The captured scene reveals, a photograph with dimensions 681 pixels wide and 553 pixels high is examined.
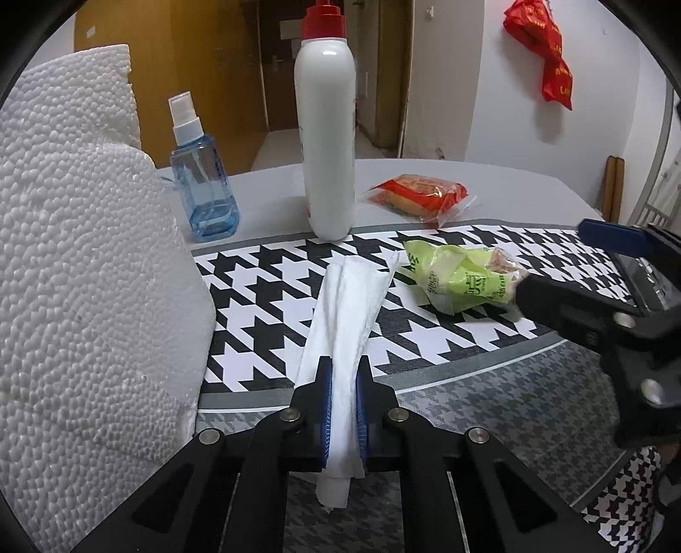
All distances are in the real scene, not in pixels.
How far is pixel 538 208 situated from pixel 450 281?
0.245 meters

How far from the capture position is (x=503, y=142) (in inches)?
37.02

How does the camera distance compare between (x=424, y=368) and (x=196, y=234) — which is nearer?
(x=424, y=368)

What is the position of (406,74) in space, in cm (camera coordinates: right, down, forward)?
(46.4, -161.4, 135.8)

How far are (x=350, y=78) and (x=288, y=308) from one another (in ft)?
0.473

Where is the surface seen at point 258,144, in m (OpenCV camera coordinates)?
(-0.905, -1.627, 2.371)

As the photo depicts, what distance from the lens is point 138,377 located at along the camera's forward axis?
69 mm

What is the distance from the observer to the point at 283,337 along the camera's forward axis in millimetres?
142

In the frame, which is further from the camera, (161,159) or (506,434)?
(161,159)

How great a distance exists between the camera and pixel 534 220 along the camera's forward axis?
0.751 feet

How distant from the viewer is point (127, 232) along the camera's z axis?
0.066 m

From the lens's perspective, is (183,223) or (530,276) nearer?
(530,276)

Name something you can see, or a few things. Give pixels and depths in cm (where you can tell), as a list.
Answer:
- blue spray bottle [204,187]: 17.3 cm
- red bag [543,51]
- big white foam block [89,264]
- tall white pump bottle [325,136]: 13.3 cm
- grey bench [510,187]: 27.7 cm
- folded white tissue [353,306]: 13.5 cm

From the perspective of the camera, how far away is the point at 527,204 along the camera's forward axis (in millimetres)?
251

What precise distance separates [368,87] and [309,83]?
2961mm

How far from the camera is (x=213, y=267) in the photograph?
18.0 cm

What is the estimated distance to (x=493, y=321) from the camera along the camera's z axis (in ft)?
0.480

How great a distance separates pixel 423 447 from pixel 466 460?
14 mm
